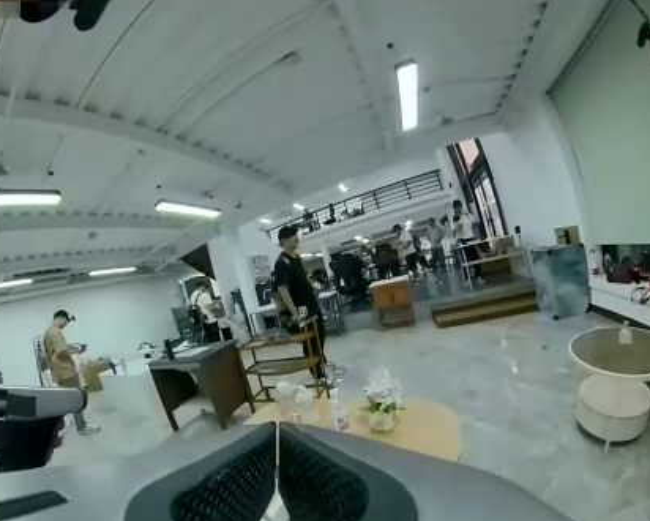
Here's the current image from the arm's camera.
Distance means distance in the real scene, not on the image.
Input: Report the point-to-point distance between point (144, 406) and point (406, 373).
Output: 302 cm
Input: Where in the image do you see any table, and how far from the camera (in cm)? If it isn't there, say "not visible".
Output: (429, 423), 76 cm
